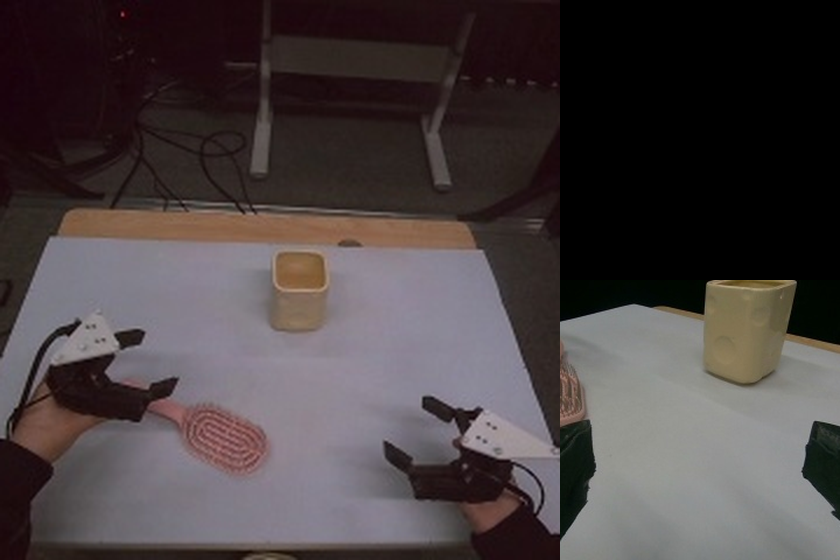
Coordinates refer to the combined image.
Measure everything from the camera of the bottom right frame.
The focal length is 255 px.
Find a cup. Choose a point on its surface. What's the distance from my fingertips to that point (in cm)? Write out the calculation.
Where the fingertips would meet: at (692, 434), depth: about 11.2 cm
Cup: at (746, 329), depth: about 27.0 cm
Ahead = object depth - fingertip depth = 27.0 - 11.2 = 15.8 cm
Right of the fingertips: about 6.9 cm
Down from the fingertips: about -10.3 cm
Distance = sqrt(ahead^2 + right^2 + down^2) = sqrt(15.8^2 + 6.9^2 + (-10.3)^2) = 20.1 cm
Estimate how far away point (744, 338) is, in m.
0.275
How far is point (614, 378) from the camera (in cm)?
34.2
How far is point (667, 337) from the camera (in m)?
0.466
